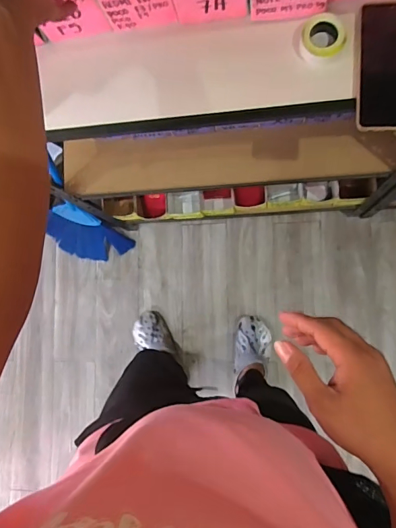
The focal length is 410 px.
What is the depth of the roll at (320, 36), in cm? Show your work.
Edges: (323, 13), (323, 58)
True size: about 5.6 cm
Size in the image = 58 - 13 = 45 px
Distance = focal length * true size / size in the image = 410 * 5.6 / 45 = 51.0 cm
